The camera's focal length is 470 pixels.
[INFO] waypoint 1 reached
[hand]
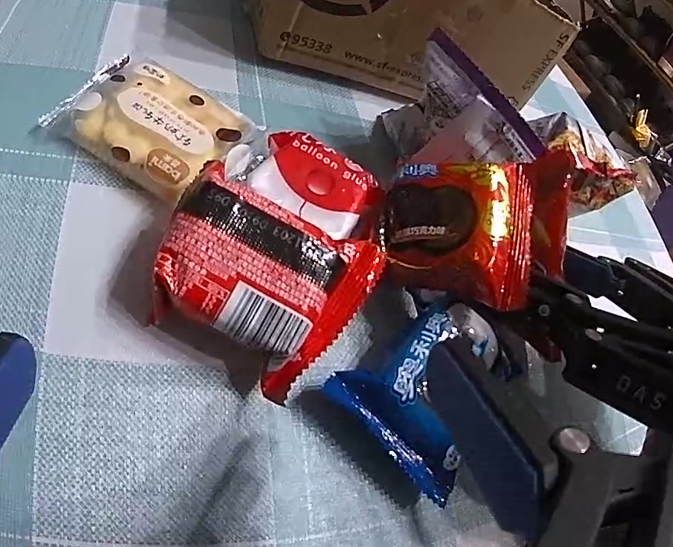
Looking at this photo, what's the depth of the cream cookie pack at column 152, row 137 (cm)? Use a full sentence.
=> The range from the camera to the cream cookie pack at column 152, row 137 is 19.4 cm.
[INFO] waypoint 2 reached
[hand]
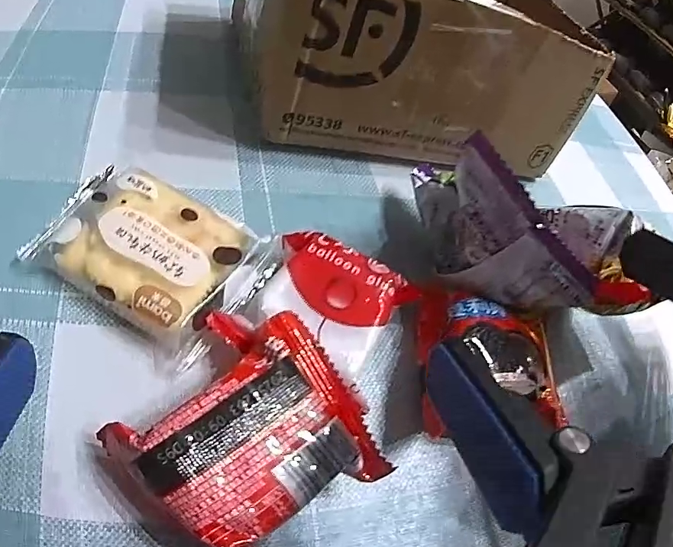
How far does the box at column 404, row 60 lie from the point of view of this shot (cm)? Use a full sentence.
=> From the viewpoint of this photo, the box at column 404, row 60 is 23.4 cm away.
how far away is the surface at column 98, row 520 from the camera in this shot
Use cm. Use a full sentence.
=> From where the picture was taken, the surface at column 98, row 520 is about 13.9 cm away.
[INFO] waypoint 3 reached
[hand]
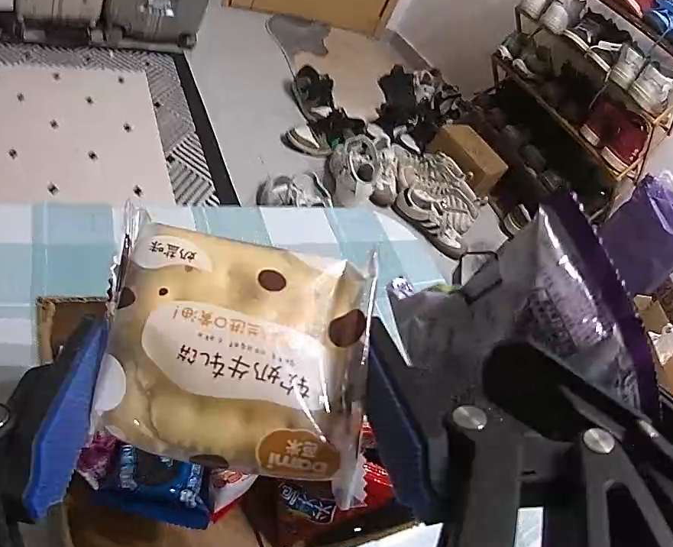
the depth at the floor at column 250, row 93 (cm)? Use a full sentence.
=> The distance between the lens and the floor at column 250, row 93 is 156.3 cm.
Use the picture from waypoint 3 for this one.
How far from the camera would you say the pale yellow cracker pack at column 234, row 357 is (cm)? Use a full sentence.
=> Relative to the camera, the pale yellow cracker pack at column 234, row 357 sits at a depth of 11.5 cm.
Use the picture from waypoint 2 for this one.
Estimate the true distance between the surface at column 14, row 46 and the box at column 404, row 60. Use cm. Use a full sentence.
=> A string stretched from the surface at column 14, row 46 to the box at column 404, row 60 would measure 28.7 cm.
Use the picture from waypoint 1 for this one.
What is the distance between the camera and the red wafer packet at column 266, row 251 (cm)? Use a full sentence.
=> The distance between the lens and the red wafer packet at column 266, row 251 is 16.7 cm.
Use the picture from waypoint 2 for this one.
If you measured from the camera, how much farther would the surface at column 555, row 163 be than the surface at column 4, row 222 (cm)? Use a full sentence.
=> From the camera, the surface at column 555, row 163 is more distant than the surface at column 4, row 222 by 18.7 cm.
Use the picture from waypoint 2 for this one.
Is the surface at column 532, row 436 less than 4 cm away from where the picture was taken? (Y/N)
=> N
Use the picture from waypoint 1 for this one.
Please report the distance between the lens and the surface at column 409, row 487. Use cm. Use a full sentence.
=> In camera coordinates, the surface at column 409, row 487 has a depth of 19.2 cm.
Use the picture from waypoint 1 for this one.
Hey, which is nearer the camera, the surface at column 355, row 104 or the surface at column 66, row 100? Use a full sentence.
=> Of the surface at column 355, row 104 and the surface at column 66, row 100, the camera is closer to the surface at column 66, row 100.
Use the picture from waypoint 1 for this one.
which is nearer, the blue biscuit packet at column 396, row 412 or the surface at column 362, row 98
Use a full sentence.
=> Of the blue biscuit packet at column 396, row 412 and the surface at column 362, row 98, the camera is closer to the blue biscuit packet at column 396, row 412.
